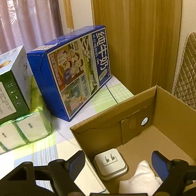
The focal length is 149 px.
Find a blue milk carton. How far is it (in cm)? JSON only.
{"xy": [75, 72], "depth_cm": 40.3}
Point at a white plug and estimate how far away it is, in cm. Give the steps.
Location: (111, 164)
Edge pixels: (97, 171), (123, 158)
Size in pixels = sqrt((123 - 97)^2 + (171 - 158)^2) = 29 px
Real size ≈ 6.1 cm
Depth = focal length * real size / size in pixels = 149 * 6.1 / 29 = 31.3 cm
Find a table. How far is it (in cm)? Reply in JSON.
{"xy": [3, 167], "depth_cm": 31.8}
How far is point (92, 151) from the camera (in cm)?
31.6
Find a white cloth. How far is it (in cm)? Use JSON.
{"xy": [140, 179], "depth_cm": 25.8}
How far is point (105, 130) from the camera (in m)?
0.299
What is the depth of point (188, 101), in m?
0.766
